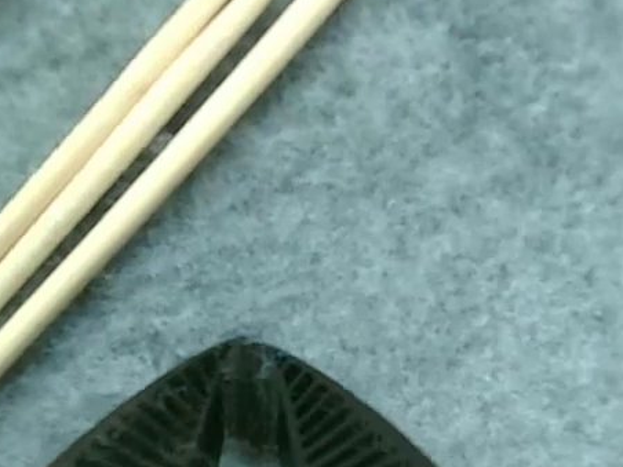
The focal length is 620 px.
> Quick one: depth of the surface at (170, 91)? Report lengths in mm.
105 mm
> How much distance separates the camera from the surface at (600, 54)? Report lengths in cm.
11 cm
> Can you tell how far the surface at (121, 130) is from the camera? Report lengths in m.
0.11 m
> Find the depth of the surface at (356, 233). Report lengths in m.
0.11 m
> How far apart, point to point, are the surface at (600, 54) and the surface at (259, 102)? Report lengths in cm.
6 cm
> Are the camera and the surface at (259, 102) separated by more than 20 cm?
no
